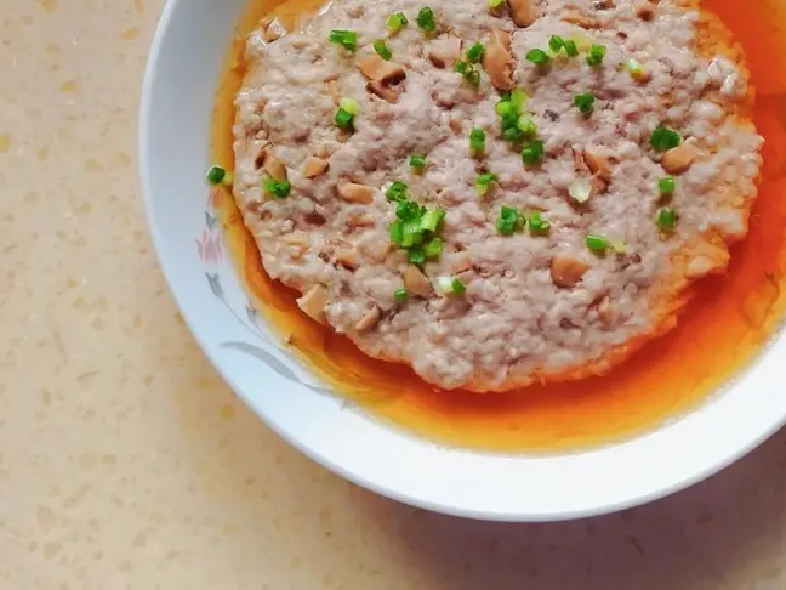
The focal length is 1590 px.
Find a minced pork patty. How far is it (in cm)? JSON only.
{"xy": [525, 216], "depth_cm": 42.8}
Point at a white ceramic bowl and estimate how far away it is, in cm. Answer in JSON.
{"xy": [510, 474], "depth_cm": 42.0}
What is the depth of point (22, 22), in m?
0.458
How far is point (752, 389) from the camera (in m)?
0.426
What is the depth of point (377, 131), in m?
0.428
